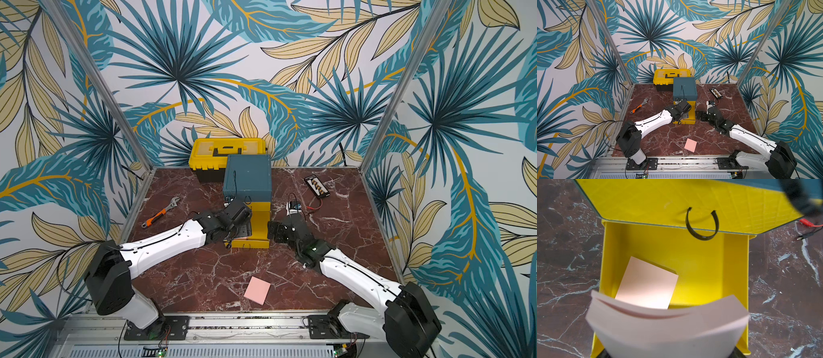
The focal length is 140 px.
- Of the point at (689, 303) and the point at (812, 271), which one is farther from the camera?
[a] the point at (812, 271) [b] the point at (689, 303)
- [a]
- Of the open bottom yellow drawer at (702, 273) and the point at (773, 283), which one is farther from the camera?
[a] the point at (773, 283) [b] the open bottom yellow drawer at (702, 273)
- [a]
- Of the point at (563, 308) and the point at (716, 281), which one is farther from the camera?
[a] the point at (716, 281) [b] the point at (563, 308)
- [a]
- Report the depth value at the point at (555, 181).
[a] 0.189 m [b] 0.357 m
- [a]
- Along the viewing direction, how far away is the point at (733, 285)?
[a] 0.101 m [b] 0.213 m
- [b]
